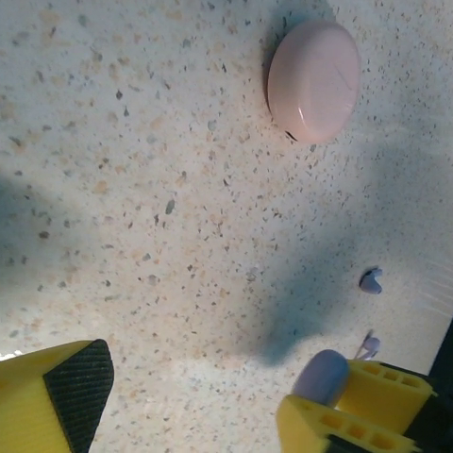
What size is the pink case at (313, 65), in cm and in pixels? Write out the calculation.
Actual size ≈ 4.7 cm
Edges: (313, 20), (313, 142)
Size in pixels = 142 - 20 = 122 px
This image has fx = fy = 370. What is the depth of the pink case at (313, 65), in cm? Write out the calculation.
Depth = focal length × actual size / size in pixels = 370 × 4.7 / 122 = 14.3 cm
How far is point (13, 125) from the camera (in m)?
0.090
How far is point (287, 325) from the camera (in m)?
0.226
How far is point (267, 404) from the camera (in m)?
0.240
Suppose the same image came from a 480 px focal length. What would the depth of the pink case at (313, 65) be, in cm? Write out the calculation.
Depth = focal length × actual size / size in pixels = 480 × 4.7 / 122 = 18.5 cm
